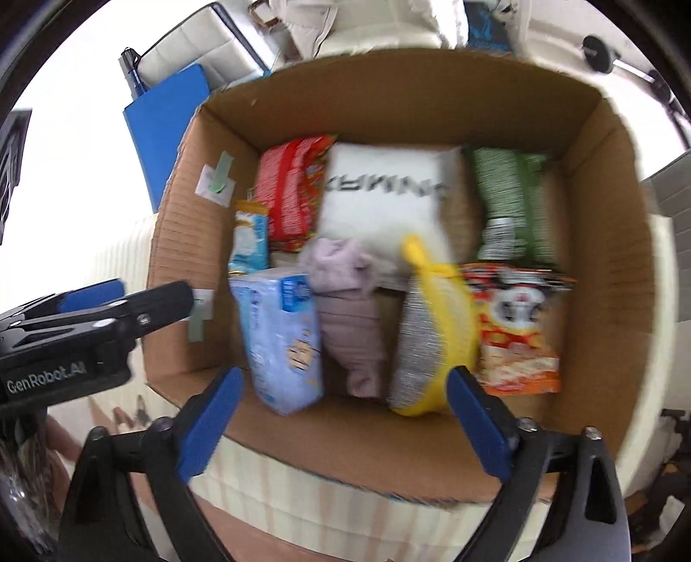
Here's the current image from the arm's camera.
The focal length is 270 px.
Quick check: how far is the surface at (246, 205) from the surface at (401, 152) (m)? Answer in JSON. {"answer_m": 0.143}
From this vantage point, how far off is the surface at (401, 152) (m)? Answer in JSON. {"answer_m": 0.188}
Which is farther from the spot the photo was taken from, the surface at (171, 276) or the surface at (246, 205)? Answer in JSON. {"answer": "surface at (246, 205)"}
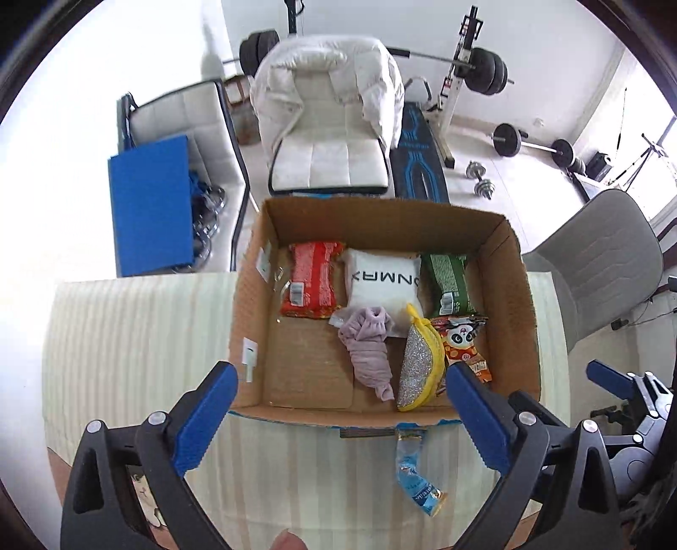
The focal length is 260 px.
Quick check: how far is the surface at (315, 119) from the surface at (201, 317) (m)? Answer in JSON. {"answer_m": 1.021}
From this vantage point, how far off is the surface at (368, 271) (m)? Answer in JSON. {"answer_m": 0.389}
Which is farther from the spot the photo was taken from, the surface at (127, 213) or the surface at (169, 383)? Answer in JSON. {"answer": "surface at (127, 213)"}
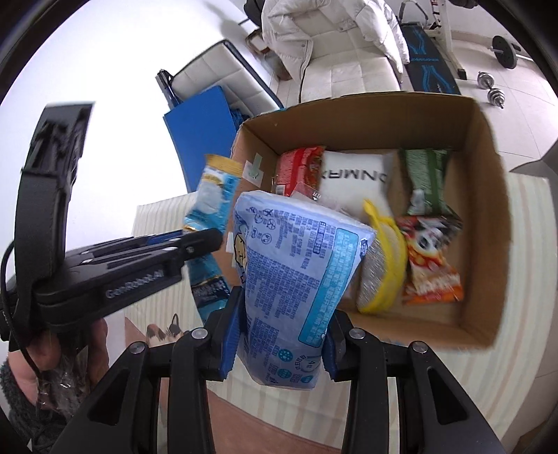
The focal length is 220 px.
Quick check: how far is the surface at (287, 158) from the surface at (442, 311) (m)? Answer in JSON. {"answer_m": 0.322}
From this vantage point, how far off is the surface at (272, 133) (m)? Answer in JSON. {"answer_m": 0.292}
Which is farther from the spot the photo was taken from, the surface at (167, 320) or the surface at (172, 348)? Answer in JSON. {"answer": "surface at (167, 320)"}
